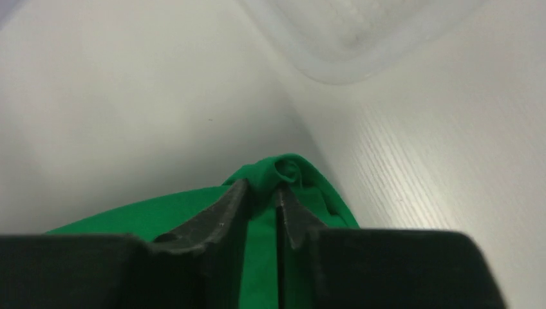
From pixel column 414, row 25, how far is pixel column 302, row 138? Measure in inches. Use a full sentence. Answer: distance from pixel column 414, row 25 to pixel column 302, row 138 is roughly 5.5 in
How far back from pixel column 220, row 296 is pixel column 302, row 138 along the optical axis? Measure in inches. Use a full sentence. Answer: Seen from the camera, pixel column 302, row 138 lies further off than pixel column 220, row 296 by about 7.2 in.
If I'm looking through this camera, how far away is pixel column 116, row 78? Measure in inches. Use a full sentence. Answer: Looking through the camera, pixel column 116, row 78 is about 13.0 in away.
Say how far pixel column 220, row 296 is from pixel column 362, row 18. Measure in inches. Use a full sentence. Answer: Pixel column 220, row 296 and pixel column 362, row 18 sit about 10.0 in from each other.
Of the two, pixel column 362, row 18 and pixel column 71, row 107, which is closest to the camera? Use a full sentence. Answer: Looking at pixel column 362, row 18 and pixel column 71, row 107, the camera sits closer to pixel column 362, row 18.
